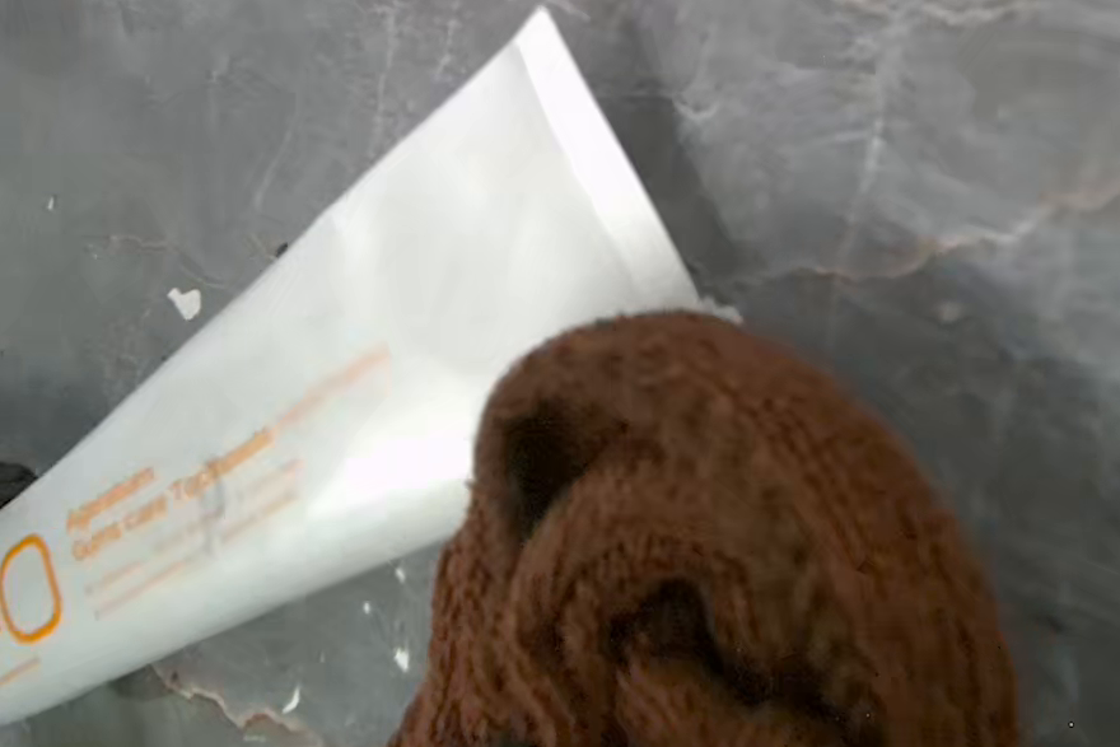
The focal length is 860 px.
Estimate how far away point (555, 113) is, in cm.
10.1
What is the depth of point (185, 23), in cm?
17.4
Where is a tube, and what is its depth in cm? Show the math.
Pixel: (280, 463)
Opposite edges: (185, 343), (388, 561)
Size in the image = √((388 − 185)² + (561 − 343)²) = 298 px
Physical size ≈ 4.3 cm
Distance = focal length × physical size ÷ size in the image = 860 × 4.3 ÷ 298 = 12.4 cm
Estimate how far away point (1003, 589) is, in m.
0.08
